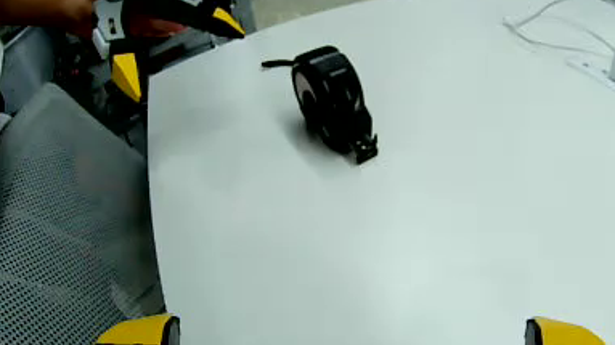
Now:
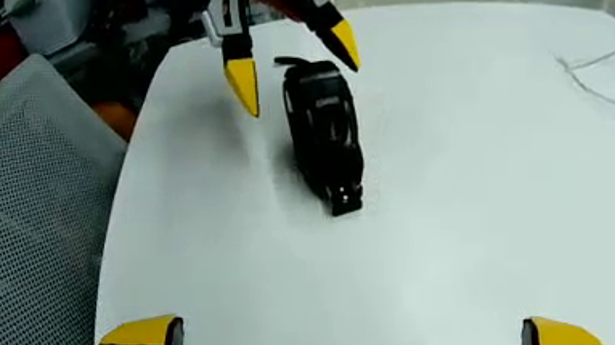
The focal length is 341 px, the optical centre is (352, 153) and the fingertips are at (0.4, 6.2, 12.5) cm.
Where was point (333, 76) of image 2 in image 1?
[335, 54]
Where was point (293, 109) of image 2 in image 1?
[309, 86]
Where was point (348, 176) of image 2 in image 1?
[361, 132]
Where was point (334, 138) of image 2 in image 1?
[350, 98]
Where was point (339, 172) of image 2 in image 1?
[353, 131]
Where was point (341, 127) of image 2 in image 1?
[353, 90]
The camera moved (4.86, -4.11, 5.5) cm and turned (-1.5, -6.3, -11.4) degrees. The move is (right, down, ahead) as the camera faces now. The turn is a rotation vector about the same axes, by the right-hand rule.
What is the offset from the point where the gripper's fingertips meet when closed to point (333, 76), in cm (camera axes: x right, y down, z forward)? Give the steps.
Match in image 1: (335, 54)
Lens distortion: small
With the camera's turn undone = (335, 54) rotated by (1.5, 6.3, 11.4) degrees = (393, 46)
Shift in x = 393 − 333 = 60 px
Pixels from centre = 393 − 352 = 41 px
Depth = (focal length × move right − pixels from centre × move ahead) / shift = (341 × 4.86 − 41 × 5.5) / 60 = (1657.26 − 225.5) / 60 = 1431.76 / 60 = 23.9 cm
Right of the camera = (x − centre x) × depth / focal length = (333 − 352) × 23.9 / 341 = -1.3 cm
Down from the camera = (y − centre y) × depth / focal length = (76 − 153) × 23.9 / 341 = -5.4 cm
Offset = (right, down, depth) − fingertips = (-1.3, -5.4, 23.9) − (0.4, 6.2, 12.5) = (-1.7, -11.6, 11.4) cm
Would closing now pinch that exact spot? no
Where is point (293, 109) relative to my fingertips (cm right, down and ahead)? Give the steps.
Match in image 1: (309, 86)
Lens distortion: small
With the camera's turn undone = (309, 86) rotated by (1.5, 6.3, 11.4) degrees = (361, 74)
Shift in x = 361 − 293 = 68 px
Pixels from centre = 361 − 352 = 9 px
Depth = (focal length × move right − pixels from centre × move ahead) / shift = (341 × 4.86 − 9 × 5.5) / 68 = (1657.26 − 49.5) / 68 = 1607.76 / 68 = 23.6 cm
Right of the camera = (x − centre x) × depth / focal length = (293 − 352) × 23.6 / 341 = -4.1 cm
Down from the camera = (y − centre y) × depth / focal length = (109 − 153) × 23.6 / 341 = -3.0 cm
Offset = (right, down, depth) − fingertips = (-4.1, -3.0, 23.6) − (0.4, 6.2, 12.5) = (-4.5, -9.2, 11.1) cm
Would closing now pinch that exact spot? no
